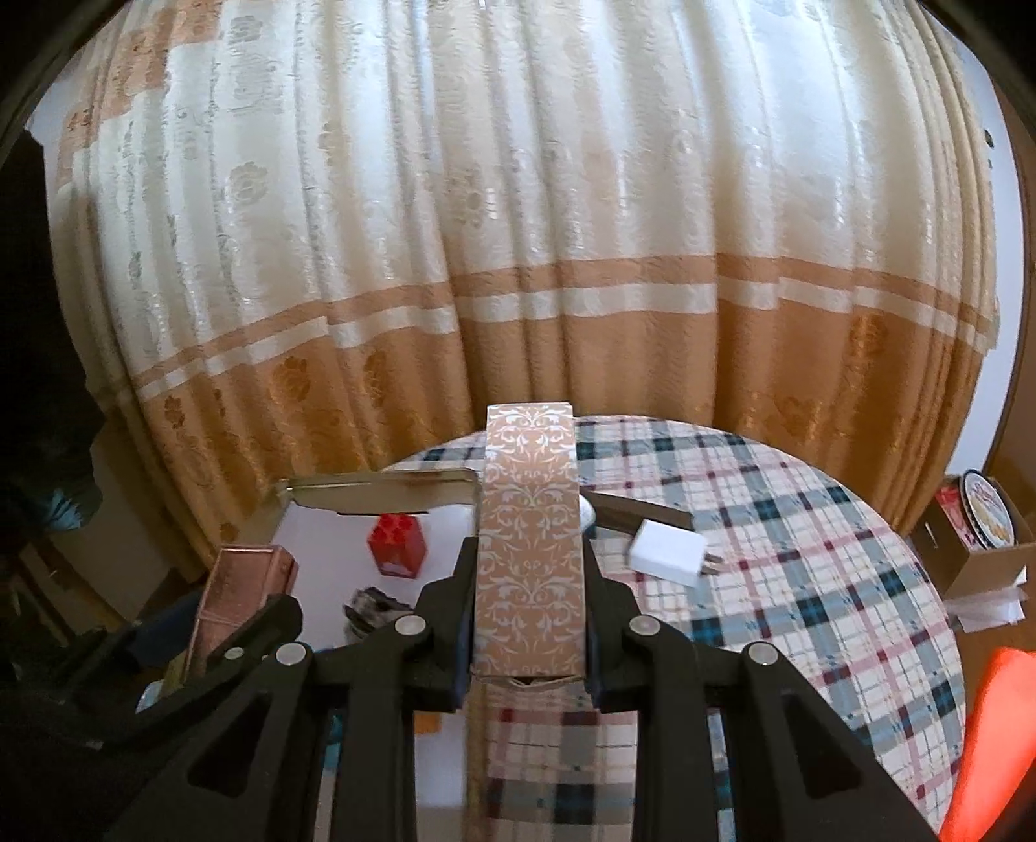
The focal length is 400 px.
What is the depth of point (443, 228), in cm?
42.9
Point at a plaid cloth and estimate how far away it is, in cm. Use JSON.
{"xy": [818, 577], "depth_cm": 22.5}
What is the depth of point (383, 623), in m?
0.211
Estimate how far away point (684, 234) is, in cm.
35.4
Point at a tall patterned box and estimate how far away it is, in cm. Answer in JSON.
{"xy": [530, 612], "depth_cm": 8.4}
